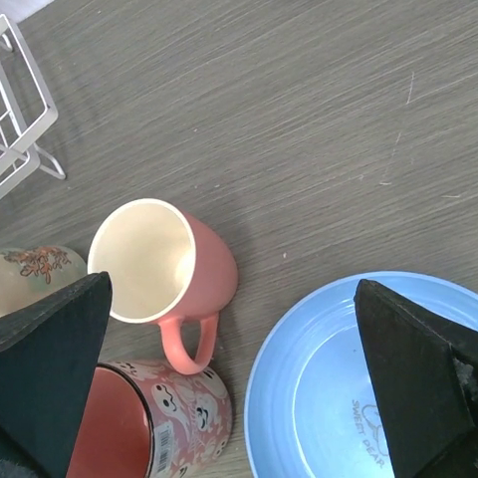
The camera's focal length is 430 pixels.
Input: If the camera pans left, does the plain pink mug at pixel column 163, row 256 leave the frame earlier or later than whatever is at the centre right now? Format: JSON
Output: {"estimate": "later"}
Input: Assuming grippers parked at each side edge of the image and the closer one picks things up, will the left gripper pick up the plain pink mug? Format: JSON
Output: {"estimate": "yes"}
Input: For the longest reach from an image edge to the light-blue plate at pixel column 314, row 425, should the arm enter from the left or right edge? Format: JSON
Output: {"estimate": "left"}
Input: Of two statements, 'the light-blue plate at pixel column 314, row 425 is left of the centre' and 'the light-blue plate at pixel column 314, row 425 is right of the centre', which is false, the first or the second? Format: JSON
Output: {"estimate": "the first"}
